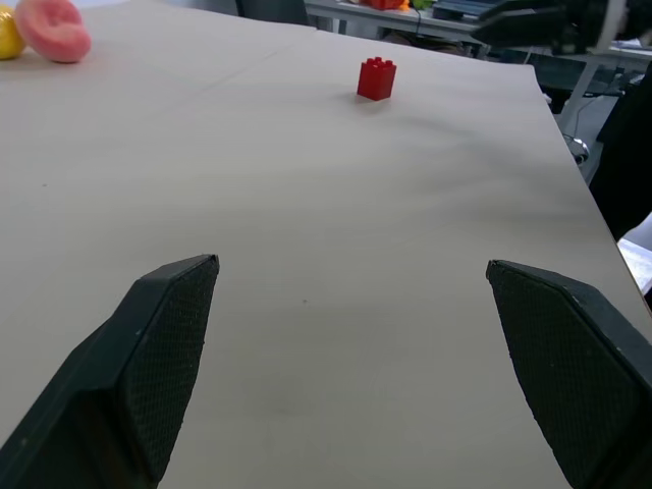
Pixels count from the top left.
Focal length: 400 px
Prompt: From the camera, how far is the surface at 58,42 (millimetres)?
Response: 457

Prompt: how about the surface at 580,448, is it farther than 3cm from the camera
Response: Yes

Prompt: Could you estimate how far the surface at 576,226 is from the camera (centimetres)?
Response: 29.9

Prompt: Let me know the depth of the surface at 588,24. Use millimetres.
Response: 315

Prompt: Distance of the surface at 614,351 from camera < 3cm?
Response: No

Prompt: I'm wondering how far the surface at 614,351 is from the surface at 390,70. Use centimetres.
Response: 45.7

